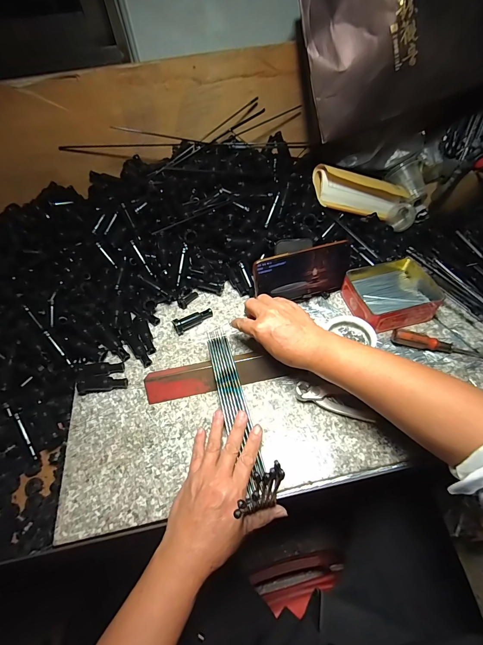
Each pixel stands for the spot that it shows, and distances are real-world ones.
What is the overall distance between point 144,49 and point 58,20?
19.4cm

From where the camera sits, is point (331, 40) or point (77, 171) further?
point (77, 171)

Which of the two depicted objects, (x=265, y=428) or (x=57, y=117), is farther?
(x=57, y=117)

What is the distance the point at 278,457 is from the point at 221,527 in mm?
100

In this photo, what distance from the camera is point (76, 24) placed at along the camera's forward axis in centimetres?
56.6

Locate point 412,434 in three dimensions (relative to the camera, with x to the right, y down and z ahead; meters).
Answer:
(0.177, 0.116, 0.316)

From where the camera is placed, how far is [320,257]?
1.603 ft

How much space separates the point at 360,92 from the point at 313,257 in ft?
0.929

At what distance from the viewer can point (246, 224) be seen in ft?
1.732

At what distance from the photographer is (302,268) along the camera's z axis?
494 mm

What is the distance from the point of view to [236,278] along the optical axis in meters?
0.545

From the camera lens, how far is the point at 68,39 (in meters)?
0.595

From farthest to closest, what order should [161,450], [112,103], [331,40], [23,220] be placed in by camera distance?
[23,220]
[112,103]
[331,40]
[161,450]

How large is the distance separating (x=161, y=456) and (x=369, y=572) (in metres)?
0.320

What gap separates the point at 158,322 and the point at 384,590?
49.0 cm

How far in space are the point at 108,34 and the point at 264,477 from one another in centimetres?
79.7

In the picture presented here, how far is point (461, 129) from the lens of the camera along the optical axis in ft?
1.919

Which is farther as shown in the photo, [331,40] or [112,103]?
[112,103]

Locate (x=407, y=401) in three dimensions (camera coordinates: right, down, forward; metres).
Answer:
(0.165, 0.079, 0.303)

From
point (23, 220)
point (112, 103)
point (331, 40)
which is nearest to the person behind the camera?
point (331, 40)

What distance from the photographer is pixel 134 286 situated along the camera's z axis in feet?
1.723

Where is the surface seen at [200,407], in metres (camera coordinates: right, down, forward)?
(-0.056, 0.117, 0.421)

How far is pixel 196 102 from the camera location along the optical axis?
1.838 feet
